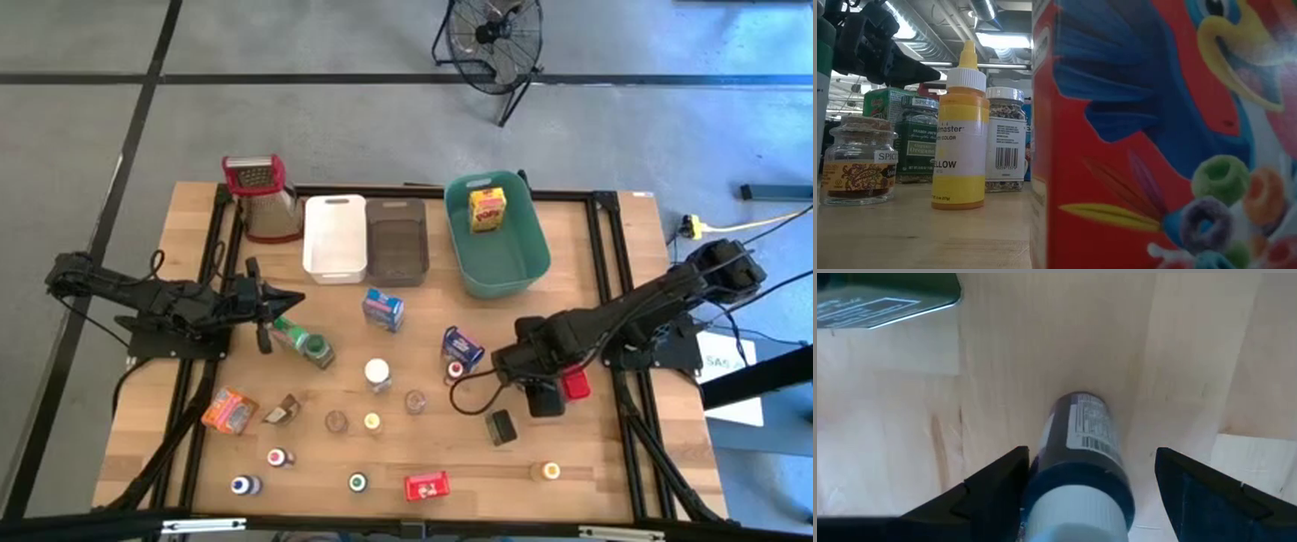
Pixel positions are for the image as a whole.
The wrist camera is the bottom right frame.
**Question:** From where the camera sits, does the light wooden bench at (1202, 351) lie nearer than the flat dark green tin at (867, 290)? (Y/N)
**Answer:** N

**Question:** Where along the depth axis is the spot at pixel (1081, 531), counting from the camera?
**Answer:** It's about 6.6 centimetres away.

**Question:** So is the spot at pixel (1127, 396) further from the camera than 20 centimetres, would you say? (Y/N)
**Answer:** N

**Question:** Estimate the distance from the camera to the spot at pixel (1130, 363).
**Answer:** I'd estimate 14.5 centimetres.

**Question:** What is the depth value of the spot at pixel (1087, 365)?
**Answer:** Its depth is about 14.7 centimetres.

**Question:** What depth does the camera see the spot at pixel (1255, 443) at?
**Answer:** The depth is 15.1 centimetres.

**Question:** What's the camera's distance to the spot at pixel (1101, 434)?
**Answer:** It's roughly 10.3 centimetres from the lens.

